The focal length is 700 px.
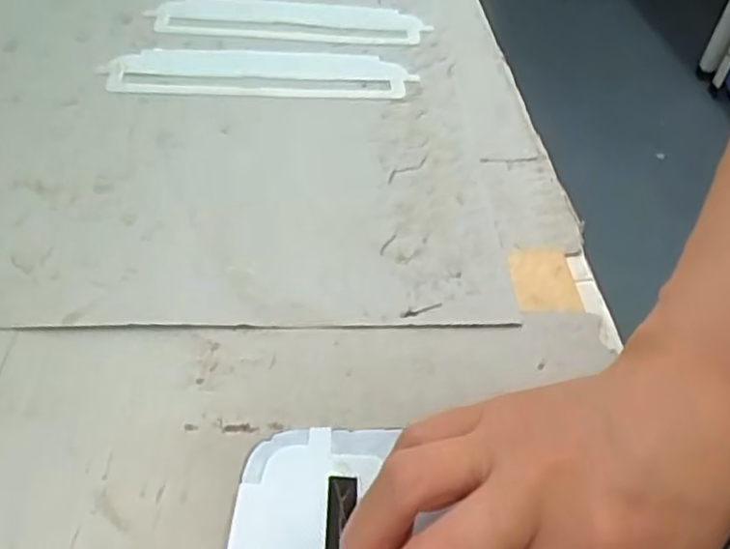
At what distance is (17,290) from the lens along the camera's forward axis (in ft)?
0.99

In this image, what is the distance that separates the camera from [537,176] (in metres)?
0.38

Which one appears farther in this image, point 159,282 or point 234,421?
point 159,282

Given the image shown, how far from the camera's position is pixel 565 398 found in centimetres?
23.4

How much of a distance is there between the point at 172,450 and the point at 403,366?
0.10 meters

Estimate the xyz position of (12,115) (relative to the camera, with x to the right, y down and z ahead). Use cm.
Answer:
(-19.5, -8.8, 38.8)

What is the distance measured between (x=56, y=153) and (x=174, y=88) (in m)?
0.08

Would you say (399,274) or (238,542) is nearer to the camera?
(238,542)

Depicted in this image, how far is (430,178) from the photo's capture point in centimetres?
36.9

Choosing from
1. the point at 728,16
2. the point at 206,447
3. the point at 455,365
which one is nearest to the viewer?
the point at 206,447

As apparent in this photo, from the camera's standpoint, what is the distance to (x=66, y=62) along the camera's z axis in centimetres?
42.5

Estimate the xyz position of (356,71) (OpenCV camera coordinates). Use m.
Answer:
(-0.005, -0.127, 0.440)

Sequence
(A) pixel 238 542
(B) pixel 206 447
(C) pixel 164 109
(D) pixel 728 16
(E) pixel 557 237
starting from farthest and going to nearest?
(D) pixel 728 16
(C) pixel 164 109
(E) pixel 557 237
(B) pixel 206 447
(A) pixel 238 542

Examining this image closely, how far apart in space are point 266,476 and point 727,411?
6.09 inches

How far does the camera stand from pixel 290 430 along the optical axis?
0.868 feet

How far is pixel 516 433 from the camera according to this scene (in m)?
0.22

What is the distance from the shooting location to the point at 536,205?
14.16 inches

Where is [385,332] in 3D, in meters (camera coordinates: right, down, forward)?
(0.009, 0.025, 0.298)

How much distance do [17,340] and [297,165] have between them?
6.23 inches

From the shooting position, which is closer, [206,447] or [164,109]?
[206,447]

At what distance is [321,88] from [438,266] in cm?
16.1

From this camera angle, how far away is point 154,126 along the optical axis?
390 millimetres

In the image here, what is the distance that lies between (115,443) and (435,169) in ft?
0.69
